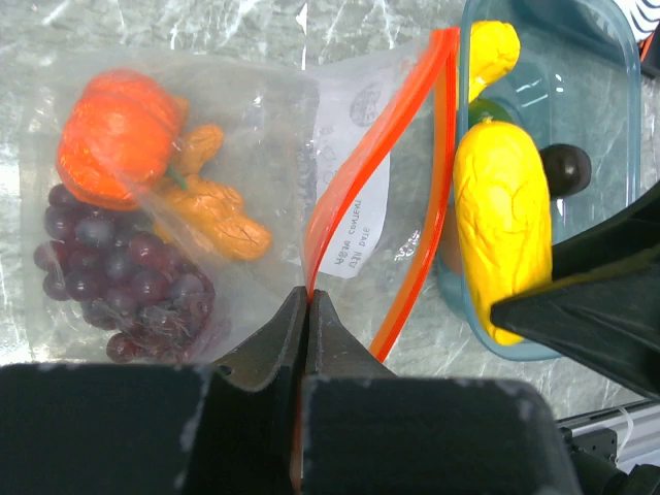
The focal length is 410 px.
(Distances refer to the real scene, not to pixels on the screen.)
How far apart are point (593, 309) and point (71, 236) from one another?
0.309 metres

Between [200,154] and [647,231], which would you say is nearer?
[647,231]

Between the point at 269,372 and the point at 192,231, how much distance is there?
0.231m

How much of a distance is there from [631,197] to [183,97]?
1.704 ft

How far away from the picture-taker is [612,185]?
0.541 metres

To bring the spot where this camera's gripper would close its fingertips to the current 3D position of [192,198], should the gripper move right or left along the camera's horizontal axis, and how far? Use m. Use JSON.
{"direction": "left", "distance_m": 0.089}

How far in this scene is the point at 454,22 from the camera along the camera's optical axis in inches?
16.68

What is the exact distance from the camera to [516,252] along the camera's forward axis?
204 millimetres

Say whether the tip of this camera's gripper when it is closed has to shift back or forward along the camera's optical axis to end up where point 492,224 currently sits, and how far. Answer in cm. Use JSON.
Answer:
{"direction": "forward", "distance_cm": 5.3}

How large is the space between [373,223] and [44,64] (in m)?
0.256

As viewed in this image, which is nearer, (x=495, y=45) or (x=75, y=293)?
(x=75, y=293)

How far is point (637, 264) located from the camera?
6.83 inches

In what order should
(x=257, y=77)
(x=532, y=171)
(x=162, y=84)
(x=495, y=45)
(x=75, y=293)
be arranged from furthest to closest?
(x=495, y=45) > (x=257, y=77) > (x=162, y=84) > (x=75, y=293) > (x=532, y=171)

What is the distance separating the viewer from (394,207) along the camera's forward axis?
40.1 centimetres

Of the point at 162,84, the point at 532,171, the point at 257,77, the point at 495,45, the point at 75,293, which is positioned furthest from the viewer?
the point at 495,45

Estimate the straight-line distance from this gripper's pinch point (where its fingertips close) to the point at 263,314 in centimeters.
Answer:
20.3

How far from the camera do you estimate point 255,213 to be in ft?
1.120

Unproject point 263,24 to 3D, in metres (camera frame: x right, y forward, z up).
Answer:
(-0.055, 0.342, 0.193)

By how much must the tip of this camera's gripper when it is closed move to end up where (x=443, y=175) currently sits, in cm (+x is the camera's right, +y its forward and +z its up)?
(7.0, 7.4, 5.9)

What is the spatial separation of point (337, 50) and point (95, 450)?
0.396m

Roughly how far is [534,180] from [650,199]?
6.3 centimetres

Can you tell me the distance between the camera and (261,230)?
299mm

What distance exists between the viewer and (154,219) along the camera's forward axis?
0.275m

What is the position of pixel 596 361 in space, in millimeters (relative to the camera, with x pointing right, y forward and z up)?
(130, 194, -54)

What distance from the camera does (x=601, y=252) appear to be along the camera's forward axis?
0.726 feet

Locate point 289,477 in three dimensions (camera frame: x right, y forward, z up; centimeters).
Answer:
(-0.7, 7.4, -4.2)
